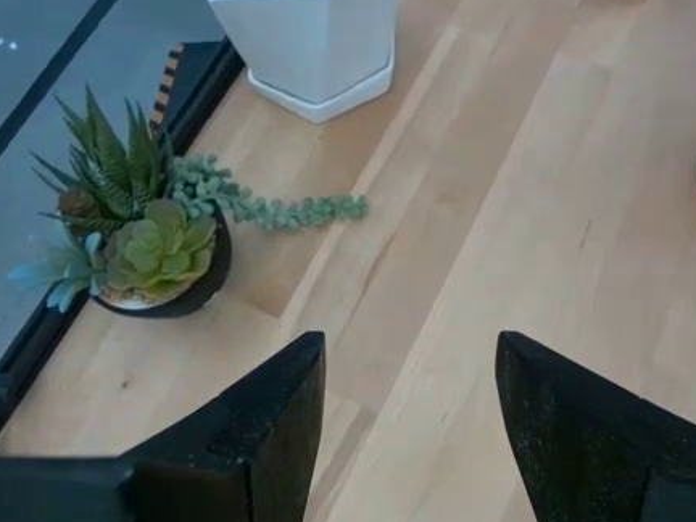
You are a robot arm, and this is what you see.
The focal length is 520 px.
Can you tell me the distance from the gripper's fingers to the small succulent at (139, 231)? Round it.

25 cm, roughly.

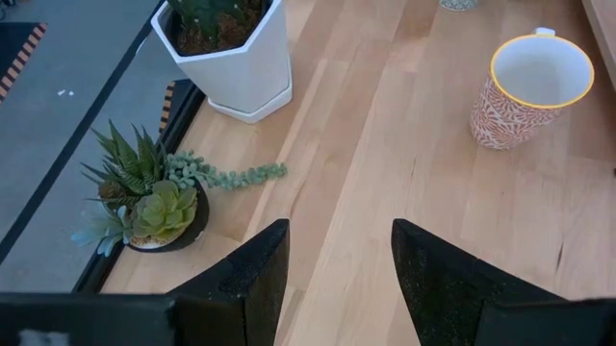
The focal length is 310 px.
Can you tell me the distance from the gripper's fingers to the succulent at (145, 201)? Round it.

27 cm, roughly.

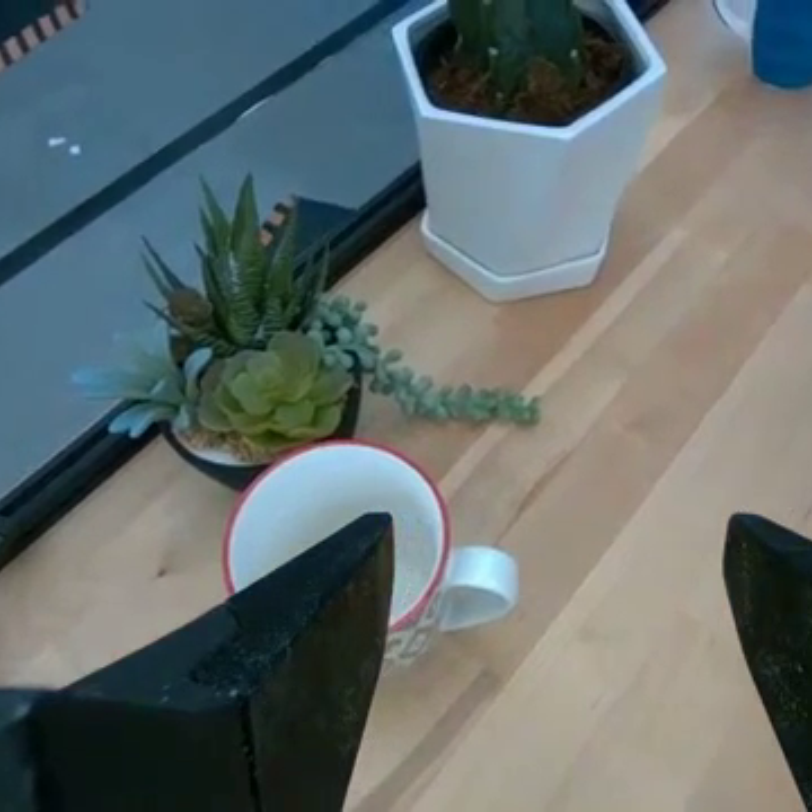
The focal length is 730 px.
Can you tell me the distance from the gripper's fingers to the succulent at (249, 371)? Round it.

25 cm, roughly.

